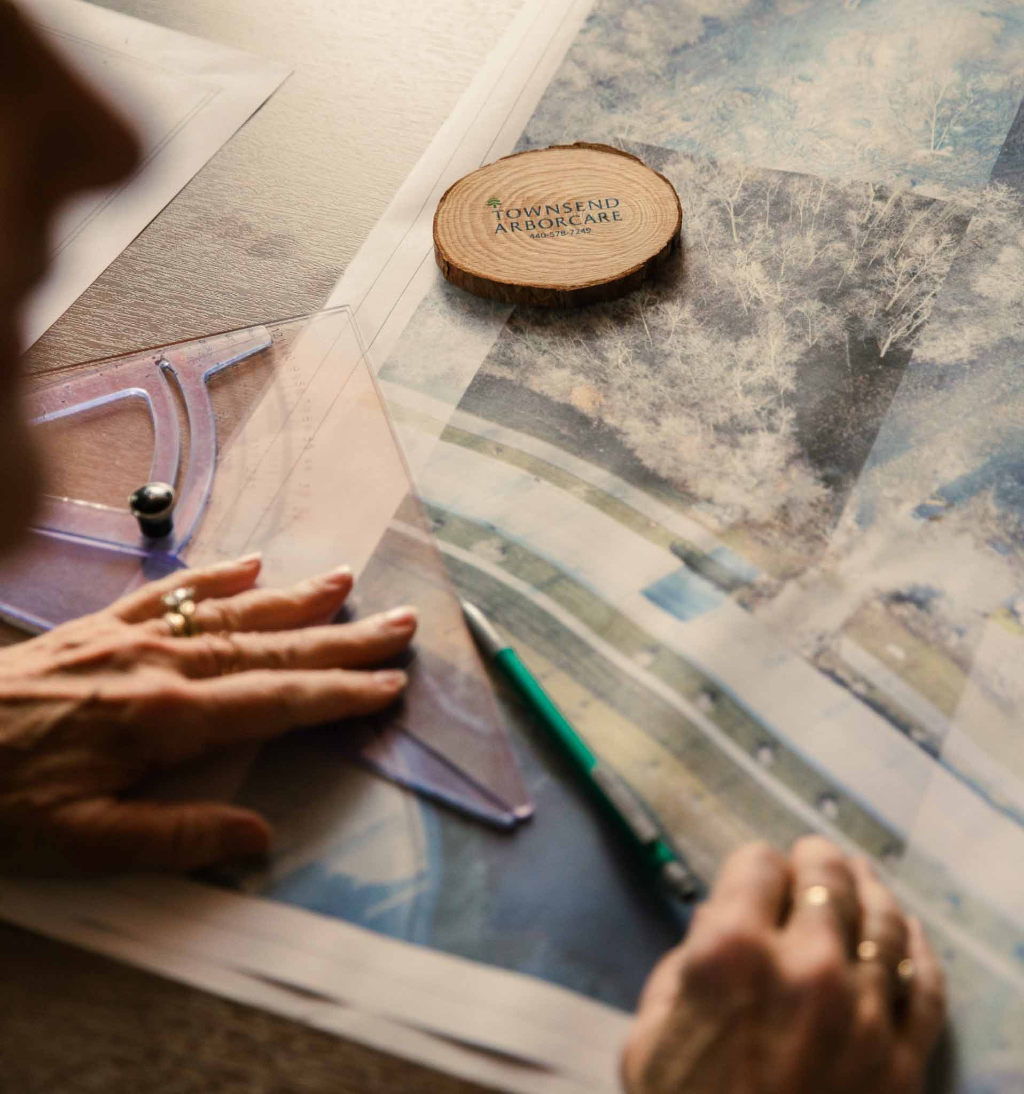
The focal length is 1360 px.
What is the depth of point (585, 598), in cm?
47.2
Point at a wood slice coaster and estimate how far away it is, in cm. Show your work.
Position in the image: (558, 226)
Edge pixels: (436, 240), (680, 213)
Apparent span = sqrt((680 - 436)**2 + (240 - 213)**2) = 245 px
Physical span ~ 10.4 cm
Distance from the camera = focal length * physical span / apparent span = 1360 * 10.4 / 245 = 57.7 cm
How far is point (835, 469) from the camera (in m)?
0.497
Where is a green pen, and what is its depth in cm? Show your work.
Position in the image: (588, 765)
Edge pixels: (462, 601), (694, 896)
Apparent span = sqrt((694 - 462)**2 + (896 - 601)**2) = 375 px
Physical span ~ 11.8 cm
Distance from the camera = focal length * physical span / apparent span = 1360 * 11.8 / 375 = 42.8 cm
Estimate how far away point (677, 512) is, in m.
0.492
